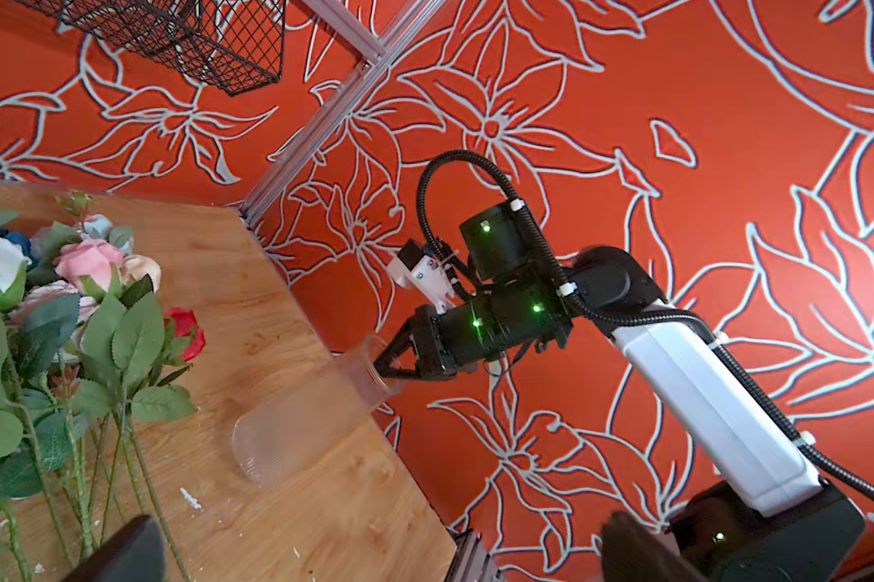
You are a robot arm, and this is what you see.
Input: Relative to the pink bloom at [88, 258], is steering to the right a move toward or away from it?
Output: Away from.
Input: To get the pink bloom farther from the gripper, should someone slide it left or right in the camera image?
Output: Left.
